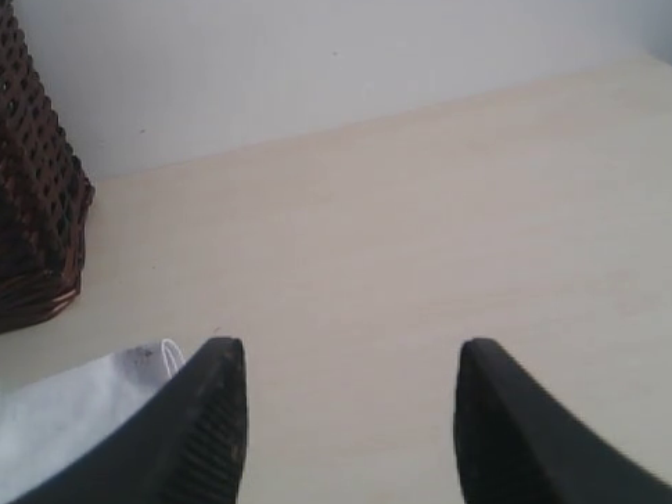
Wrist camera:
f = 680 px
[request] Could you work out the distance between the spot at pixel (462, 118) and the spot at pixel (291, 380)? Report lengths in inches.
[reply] 14.3
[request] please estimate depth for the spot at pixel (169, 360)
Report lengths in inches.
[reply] 17.2
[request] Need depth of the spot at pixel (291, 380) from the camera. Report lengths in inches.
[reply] 16.3
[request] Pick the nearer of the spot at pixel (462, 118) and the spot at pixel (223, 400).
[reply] spot at pixel (223, 400)
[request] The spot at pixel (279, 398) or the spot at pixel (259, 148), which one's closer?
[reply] spot at pixel (279, 398)
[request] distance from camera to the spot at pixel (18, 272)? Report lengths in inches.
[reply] 20.2
